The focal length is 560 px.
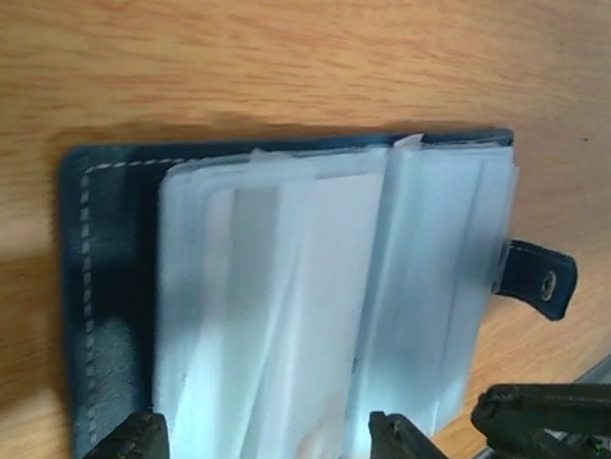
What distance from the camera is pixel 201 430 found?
115 millimetres

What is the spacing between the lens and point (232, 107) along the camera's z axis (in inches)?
4.40

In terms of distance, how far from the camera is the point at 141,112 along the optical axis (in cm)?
9.8

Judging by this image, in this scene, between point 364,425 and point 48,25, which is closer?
point 48,25

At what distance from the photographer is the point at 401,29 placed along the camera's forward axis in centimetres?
14.4

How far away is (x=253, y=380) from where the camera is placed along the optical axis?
123 mm

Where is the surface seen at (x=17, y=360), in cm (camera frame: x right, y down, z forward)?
(-5.0, 2.3, 9.3)

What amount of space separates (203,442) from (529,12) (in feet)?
0.54

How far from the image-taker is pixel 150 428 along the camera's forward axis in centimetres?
8.6

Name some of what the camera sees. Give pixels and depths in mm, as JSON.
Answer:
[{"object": "open card holder", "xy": [105, 278], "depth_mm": 98}]

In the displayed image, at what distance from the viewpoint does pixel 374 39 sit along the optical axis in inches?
5.41

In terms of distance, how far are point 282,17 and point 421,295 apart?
91 mm

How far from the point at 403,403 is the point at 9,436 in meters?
0.12

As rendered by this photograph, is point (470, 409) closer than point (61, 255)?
No

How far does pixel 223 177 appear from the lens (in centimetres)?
10.1

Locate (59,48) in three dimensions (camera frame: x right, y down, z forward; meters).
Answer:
(-0.038, -0.028, 0.085)

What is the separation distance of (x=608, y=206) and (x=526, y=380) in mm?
104

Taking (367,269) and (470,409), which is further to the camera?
(470,409)
